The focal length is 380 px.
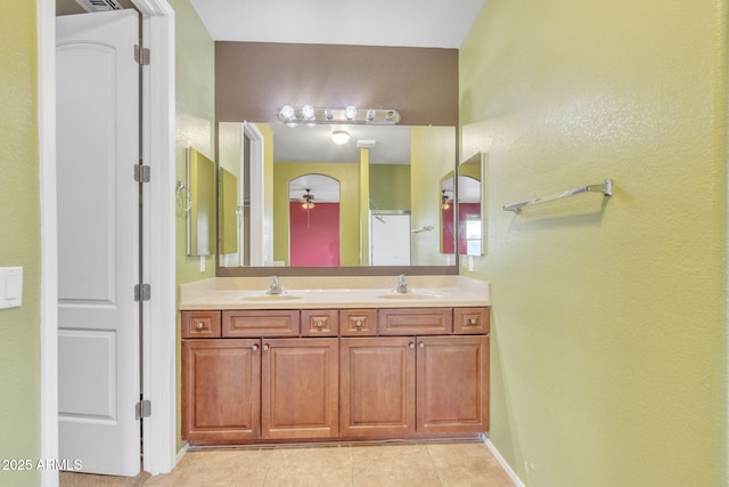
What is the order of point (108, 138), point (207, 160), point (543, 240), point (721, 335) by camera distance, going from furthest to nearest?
point (207, 160)
point (108, 138)
point (543, 240)
point (721, 335)

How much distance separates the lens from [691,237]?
2.90ft

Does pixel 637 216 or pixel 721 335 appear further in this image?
pixel 637 216

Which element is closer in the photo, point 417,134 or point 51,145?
point 51,145

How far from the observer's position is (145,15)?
186 centimetres

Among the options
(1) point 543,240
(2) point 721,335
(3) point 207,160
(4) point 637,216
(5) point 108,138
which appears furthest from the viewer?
(3) point 207,160

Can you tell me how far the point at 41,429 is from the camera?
1.06 metres

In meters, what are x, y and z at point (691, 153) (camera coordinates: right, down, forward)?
(0.77, -0.21, 0.88)

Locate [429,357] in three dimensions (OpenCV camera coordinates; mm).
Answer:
(374, 650, 2143)

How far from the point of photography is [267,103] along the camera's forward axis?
261cm

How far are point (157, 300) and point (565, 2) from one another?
2.18m

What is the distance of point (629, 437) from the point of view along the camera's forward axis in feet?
3.56

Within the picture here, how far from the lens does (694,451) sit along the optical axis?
2.90 ft

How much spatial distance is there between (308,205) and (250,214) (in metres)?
0.41

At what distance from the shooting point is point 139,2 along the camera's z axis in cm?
176

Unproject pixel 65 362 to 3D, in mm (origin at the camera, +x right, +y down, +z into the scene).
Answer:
(-1472, 583, 1848)

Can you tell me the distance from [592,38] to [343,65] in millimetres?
1742

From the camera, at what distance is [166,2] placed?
6.09 ft

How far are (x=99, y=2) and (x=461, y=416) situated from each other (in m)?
2.91

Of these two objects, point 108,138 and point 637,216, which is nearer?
point 637,216

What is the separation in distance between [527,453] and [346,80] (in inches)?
96.1

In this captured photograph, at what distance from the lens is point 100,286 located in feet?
6.04

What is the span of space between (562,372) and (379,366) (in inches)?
39.0
